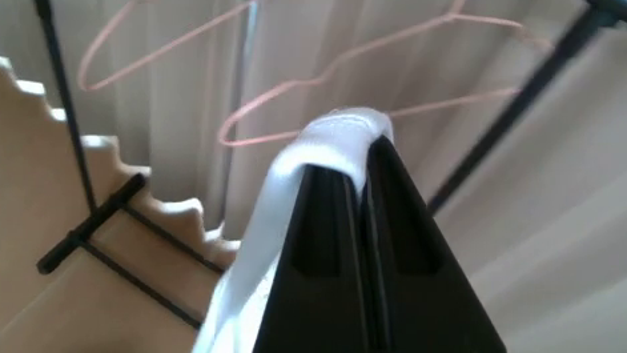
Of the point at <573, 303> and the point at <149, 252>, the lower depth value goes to the point at <573, 303>.
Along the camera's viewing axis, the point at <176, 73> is 992 millimetres out.
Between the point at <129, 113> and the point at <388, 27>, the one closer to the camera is the point at <388, 27>.
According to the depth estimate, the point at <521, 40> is 554 millimetres from the camera.
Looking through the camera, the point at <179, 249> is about 1371 millimetres away.
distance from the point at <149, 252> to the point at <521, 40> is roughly 1178 millimetres
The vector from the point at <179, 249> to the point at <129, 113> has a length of 442 millimetres.
